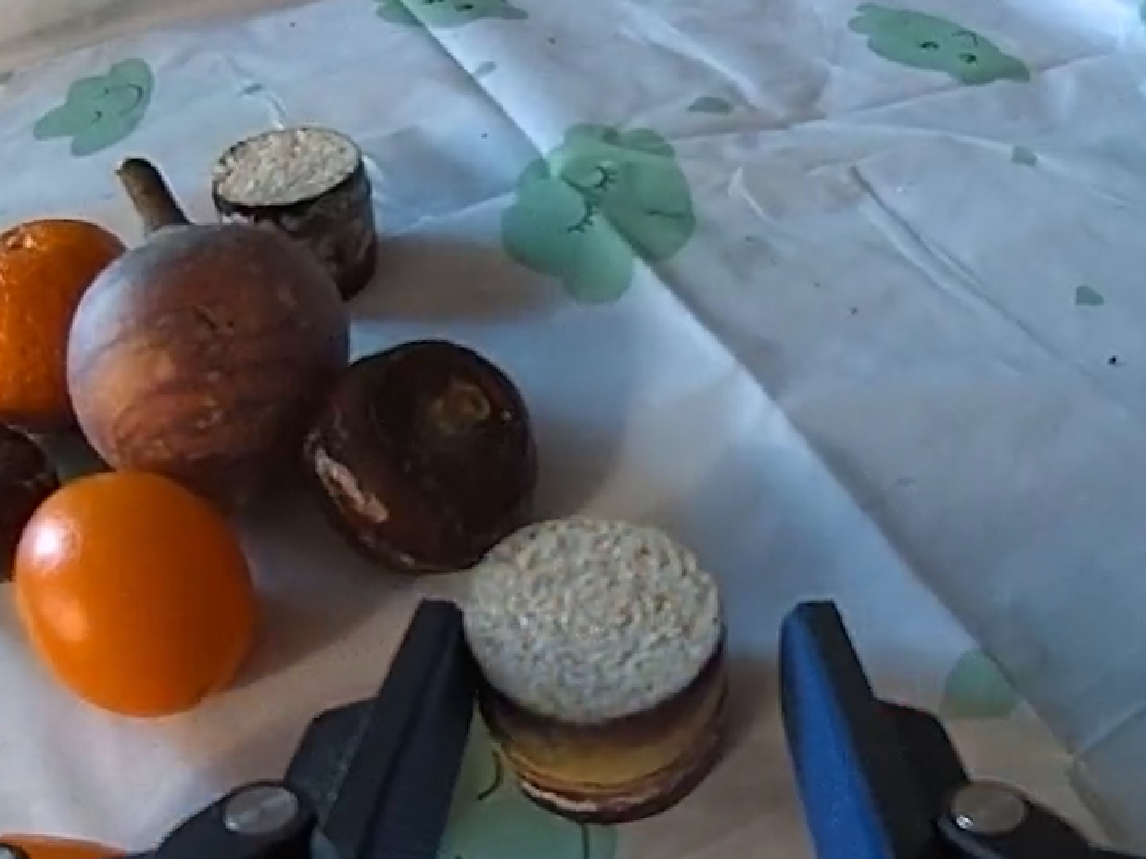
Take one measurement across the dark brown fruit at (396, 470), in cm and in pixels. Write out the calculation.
Physical size ~ 3.4 cm
Opposite edges: (325, 502), (528, 412)
Size in pixels = sqrt((528 - 325)**2 + (502 - 412)**2) = 222 px
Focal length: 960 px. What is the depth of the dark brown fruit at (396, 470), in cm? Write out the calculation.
Distance from the camera = focal length * physical size / size in pixels = 960 * 3.4 / 222 = 14.7 cm
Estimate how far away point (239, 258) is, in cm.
14.0
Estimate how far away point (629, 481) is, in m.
0.160
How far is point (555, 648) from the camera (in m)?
0.106
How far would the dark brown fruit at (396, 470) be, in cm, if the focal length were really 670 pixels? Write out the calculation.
Distance from the camera = focal length * physical size / size in pixels = 670 * 3.4 / 222 = 10.3 cm
